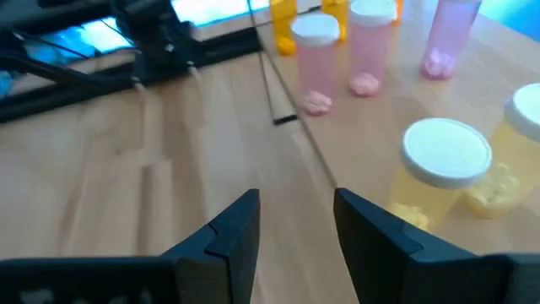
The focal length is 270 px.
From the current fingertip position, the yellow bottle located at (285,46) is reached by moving 2mm left, 59mm up and 168mm forward.
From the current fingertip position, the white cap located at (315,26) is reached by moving 12mm right, 68mm up and 74mm forward.
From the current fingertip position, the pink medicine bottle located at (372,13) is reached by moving 44mm right, 75mm up and 76mm forward.
